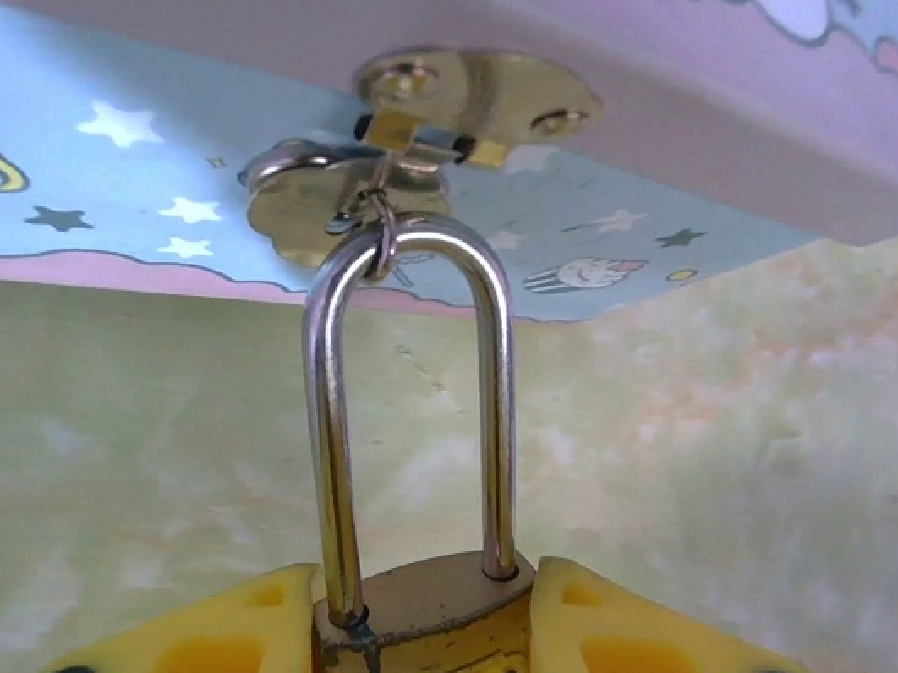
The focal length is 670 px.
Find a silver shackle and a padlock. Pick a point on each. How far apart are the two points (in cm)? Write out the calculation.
Silver shackle: pixel (418, 230), depth ~ 6.2 cm
Padlock: pixel (421, 645), depth ~ 7.8 cm
Difference across the image ~ 4.6 cm
Depth difference = 7.8 - 6.2 = 1.6 cm
Distance = sqrt(difference across the image**2 + depth difference**2) = sqrt(4.6**2 + 1.6**2) = 4.9 cm
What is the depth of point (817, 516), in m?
0.215
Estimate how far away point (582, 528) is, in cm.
15.6
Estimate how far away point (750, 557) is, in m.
0.192
